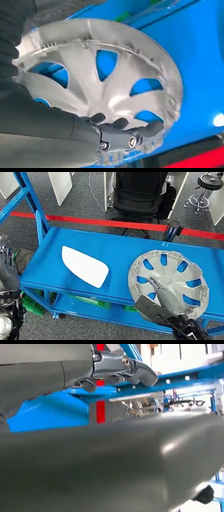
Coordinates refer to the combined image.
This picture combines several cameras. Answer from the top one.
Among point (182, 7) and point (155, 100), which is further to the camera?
point (155, 100)

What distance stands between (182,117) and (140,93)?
16.2 centimetres

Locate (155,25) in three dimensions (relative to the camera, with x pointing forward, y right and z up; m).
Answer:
(0.232, 0.068, 0.091)

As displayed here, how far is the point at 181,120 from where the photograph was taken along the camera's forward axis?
39.5cm

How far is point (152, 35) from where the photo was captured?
0.242m

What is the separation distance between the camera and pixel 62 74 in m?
0.277

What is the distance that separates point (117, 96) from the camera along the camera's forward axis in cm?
30.1

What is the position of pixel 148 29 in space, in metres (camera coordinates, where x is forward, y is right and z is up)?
(0.236, 0.057, 0.086)

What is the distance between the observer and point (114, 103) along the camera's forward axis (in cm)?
30.9

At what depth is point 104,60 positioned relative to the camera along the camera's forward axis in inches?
10.27

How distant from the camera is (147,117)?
35.9 cm

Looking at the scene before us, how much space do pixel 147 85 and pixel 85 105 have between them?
0.425 ft

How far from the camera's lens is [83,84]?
275 millimetres

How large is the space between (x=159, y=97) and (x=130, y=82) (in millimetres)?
76

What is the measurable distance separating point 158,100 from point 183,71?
0.076 metres
